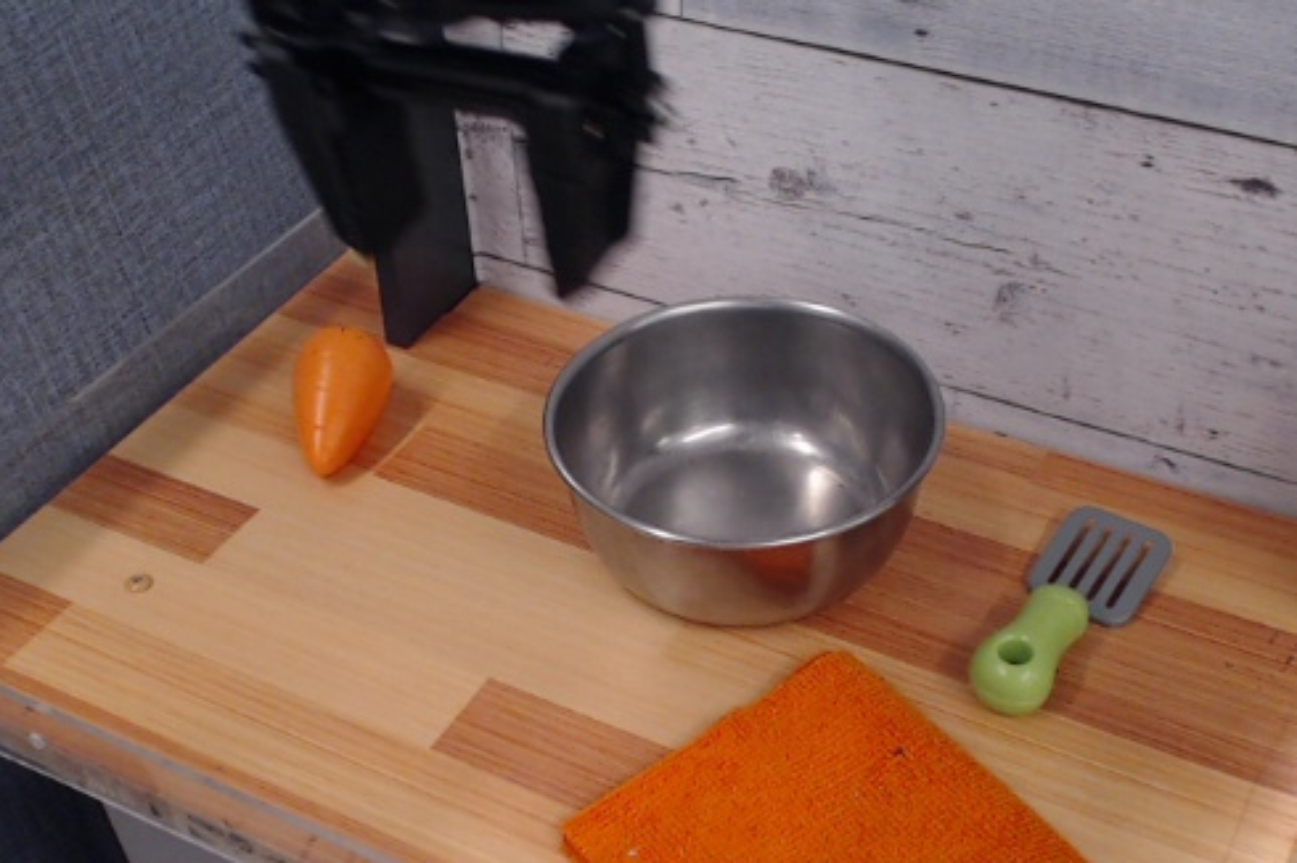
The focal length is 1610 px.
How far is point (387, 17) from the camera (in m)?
0.321
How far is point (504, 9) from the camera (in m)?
0.313
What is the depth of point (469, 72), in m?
0.334
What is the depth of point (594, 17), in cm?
30.8
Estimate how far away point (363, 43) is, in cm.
34.7
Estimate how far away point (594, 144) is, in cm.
32.7
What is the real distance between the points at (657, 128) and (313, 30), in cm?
8.1
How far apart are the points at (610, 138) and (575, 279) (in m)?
0.034
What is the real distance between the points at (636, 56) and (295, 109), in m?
0.083
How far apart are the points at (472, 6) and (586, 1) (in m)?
0.023
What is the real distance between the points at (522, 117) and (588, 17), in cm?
2.5
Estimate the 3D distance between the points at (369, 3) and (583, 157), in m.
0.052
